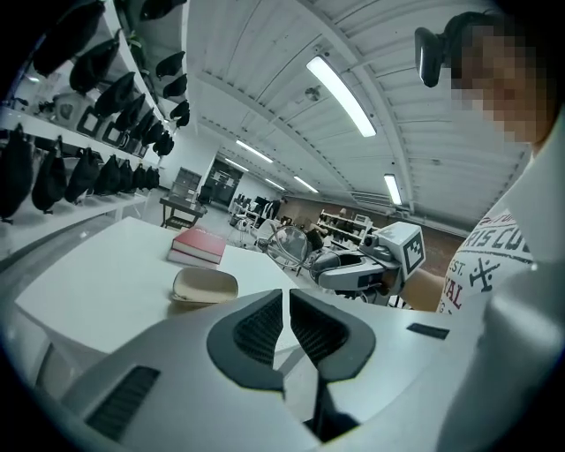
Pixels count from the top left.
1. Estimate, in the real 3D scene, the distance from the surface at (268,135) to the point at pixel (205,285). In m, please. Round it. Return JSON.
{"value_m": 3.7}
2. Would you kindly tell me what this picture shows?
It shows a wide-angle view past a gripper's dark fingertips of a white table with a red book and a beige bowl-like object, with a person at the right and a large, cluttered room behind.
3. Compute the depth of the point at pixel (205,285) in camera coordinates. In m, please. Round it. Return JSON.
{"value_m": 0.3}
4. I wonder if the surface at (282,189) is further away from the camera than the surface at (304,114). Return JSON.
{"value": true}
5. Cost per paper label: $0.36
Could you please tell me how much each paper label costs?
Each paper label costs $0.36.
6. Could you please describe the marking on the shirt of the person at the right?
The light-coloured shirt has printed lettering and a crossed design on it.
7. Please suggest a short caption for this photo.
Gripper view of a bright workshop
